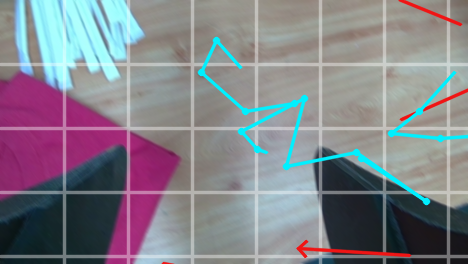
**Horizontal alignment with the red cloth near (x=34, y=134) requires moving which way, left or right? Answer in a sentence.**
In the photo, the red cloth near (x=34, y=134) is found to the left of the gripper.

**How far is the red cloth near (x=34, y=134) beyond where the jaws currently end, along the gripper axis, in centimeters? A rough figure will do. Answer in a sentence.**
To be level with the red cloth near (x=34, y=134), the gripper must still advance 13 cm.

